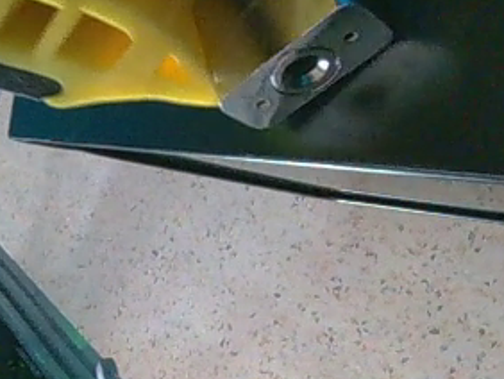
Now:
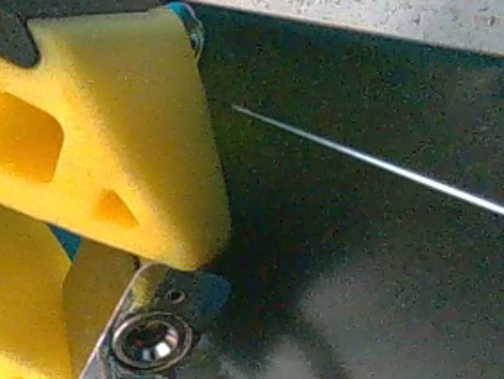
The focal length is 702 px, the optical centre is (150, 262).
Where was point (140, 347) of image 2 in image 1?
moved
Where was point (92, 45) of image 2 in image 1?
out of view
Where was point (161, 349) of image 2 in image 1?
moved
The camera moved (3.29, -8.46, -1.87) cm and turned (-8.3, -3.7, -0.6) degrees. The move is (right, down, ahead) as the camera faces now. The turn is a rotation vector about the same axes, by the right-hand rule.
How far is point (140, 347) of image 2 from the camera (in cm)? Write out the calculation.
Match in image 1: it moved, so can't triangulate
Depth ~ 10.4 cm
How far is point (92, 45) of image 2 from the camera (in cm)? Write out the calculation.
Match in image 1: out of view, so can't triangulate
Depth ~ 8.7 cm
